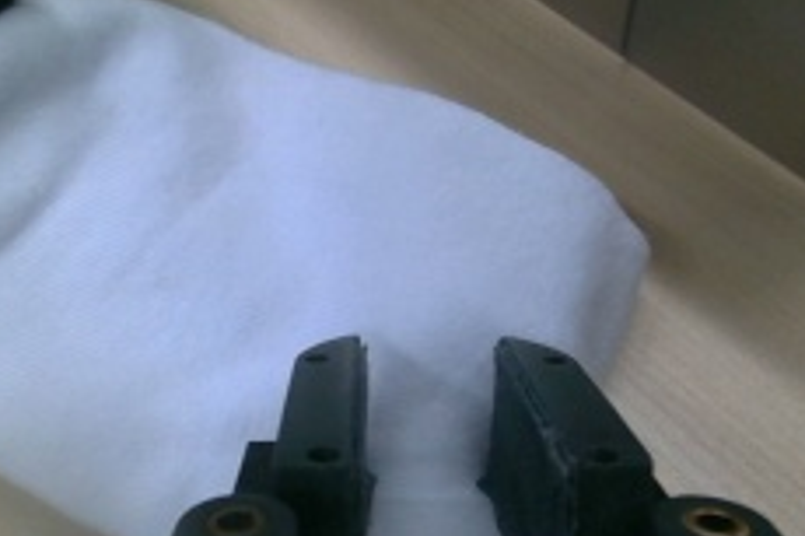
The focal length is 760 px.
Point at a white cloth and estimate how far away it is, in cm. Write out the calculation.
Location: (40, 236)
Opposite edges: (78, 521), (412, 92)
Apparent size = √((412 − 78)² + (521 − 92)²) = 544 px
True size ≈ 8.0 cm
Depth = focal length × true size ÷ apparent size = 760 × 8.0 ÷ 544 = 11.2 cm
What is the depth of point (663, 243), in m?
0.131
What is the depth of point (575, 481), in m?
0.071
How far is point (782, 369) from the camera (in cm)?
12.0
